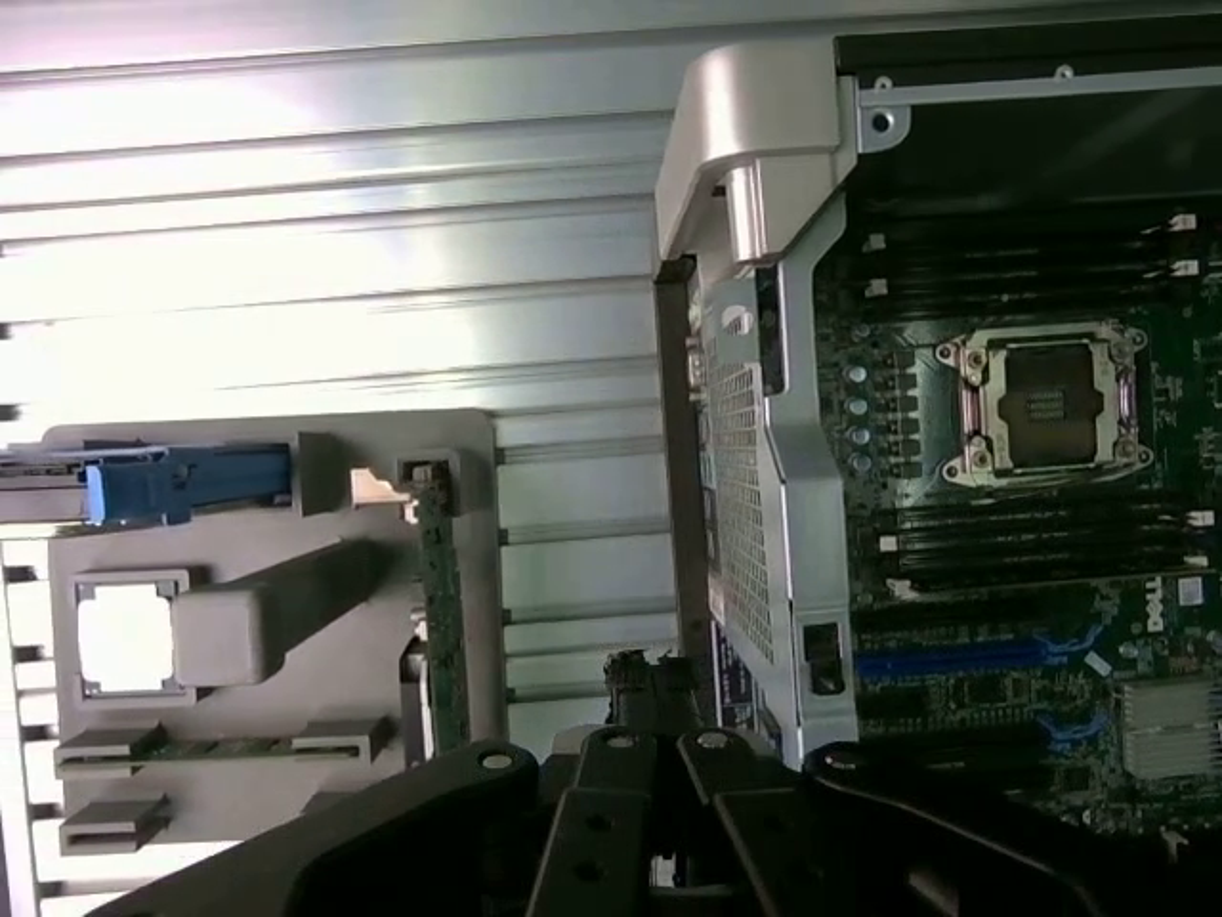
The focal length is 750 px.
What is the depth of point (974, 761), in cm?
35.8
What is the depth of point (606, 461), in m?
0.368
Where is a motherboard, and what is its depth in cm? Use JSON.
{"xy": [1020, 363], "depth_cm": 35.0}
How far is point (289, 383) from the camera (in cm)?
36.7
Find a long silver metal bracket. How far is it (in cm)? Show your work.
Pixel: (766, 123)
Edges: (757, 42), (757, 262)
Apparent size = 262 - 42 = 220 px
True size ≈ 5.8 cm
Distance = focal length · true size / apparent size = 750 · 5.8 / 220 = 19.8 cm
